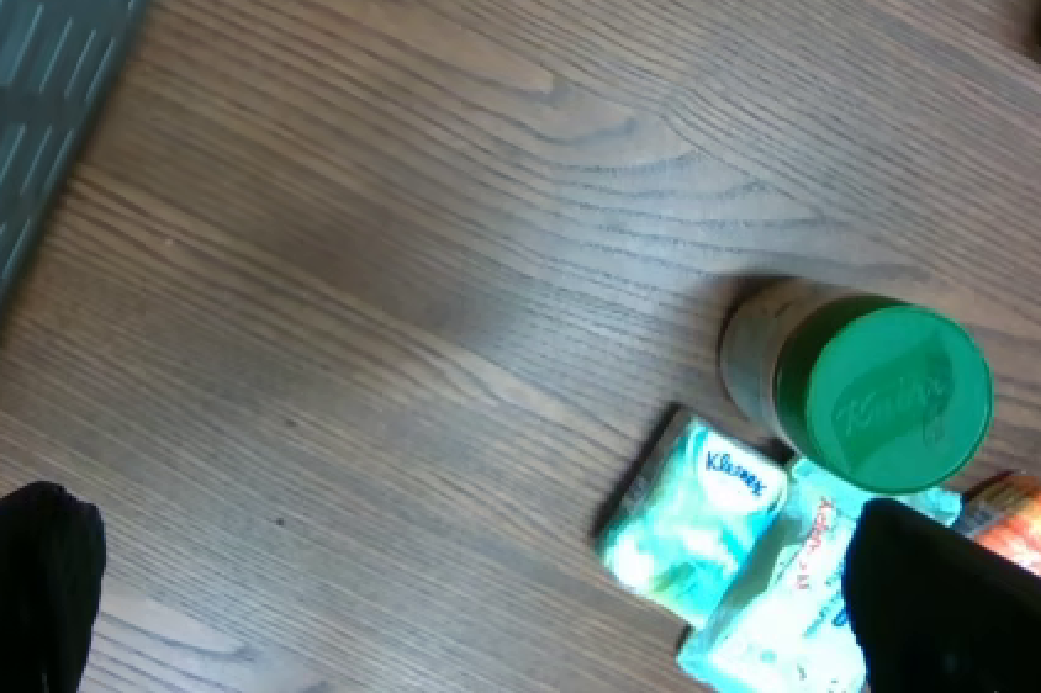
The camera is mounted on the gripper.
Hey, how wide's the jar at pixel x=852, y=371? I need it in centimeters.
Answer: Edge to edge, the jar at pixel x=852, y=371 spans 6.0cm.
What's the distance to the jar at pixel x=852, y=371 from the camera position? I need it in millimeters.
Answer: Seen from the camera, the jar at pixel x=852, y=371 lies at a depth of 266mm.
